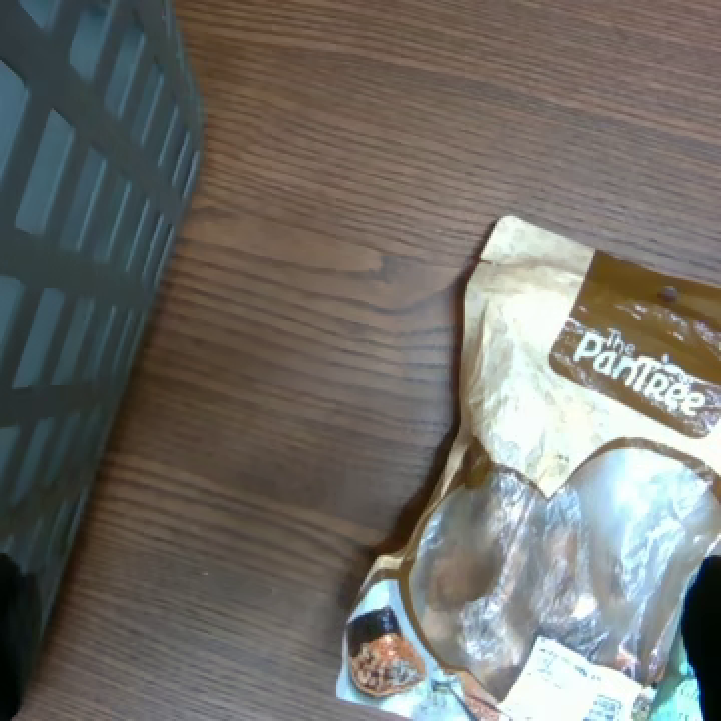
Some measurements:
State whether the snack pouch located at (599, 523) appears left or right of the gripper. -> Right.
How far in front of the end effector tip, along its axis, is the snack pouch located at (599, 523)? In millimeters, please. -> 136mm.
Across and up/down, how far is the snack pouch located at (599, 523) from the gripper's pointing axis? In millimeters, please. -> Right by 106mm; down by 101mm.
